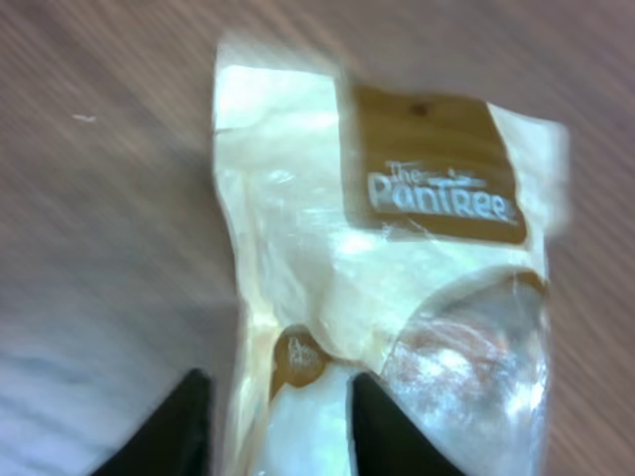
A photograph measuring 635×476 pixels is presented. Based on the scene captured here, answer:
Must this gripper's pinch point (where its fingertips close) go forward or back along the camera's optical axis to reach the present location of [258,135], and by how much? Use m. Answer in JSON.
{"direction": "forward", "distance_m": 0.064}

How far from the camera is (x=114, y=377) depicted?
0.161m

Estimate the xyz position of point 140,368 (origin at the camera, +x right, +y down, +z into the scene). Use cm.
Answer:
(-6.9, 5.1, 16.3)

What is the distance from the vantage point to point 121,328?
16.2 cm

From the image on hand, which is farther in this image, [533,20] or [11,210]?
[533,20]

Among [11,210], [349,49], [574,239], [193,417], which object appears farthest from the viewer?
[574,239]

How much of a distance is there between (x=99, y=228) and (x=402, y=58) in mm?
142

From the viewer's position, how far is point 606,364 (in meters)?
0.206

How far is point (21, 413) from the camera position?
154mm

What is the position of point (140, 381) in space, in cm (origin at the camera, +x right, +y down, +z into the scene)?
(-6.9, 5.6, 16.3)

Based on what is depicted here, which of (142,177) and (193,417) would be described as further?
(142,177)

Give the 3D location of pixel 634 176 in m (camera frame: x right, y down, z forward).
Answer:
(0.148, -0.029, 0.208)

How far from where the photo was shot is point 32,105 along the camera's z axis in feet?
0.504

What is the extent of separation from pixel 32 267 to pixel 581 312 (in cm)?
23.4

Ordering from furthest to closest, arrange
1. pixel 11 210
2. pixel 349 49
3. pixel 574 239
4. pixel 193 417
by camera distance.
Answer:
pixel 574 239, pixel 349 49, pixel 11 210, pixel 193 417

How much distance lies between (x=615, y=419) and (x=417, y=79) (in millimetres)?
181

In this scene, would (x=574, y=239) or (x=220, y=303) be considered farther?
(x=574, y=239)

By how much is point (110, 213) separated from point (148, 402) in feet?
0.247

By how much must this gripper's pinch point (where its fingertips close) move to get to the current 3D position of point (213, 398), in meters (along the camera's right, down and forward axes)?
(-0.036, 0.030, 0.074)

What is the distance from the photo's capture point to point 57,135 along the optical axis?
0.156m

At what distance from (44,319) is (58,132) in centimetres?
7.1

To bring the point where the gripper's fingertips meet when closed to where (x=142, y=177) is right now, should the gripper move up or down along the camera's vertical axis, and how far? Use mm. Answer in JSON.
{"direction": "up", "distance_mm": 58}

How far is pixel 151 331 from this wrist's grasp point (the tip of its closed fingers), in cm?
9.1

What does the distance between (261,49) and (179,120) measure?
4.4cm

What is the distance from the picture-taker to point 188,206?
6.55 inches

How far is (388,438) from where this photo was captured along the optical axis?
66 millimetres

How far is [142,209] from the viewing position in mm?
163
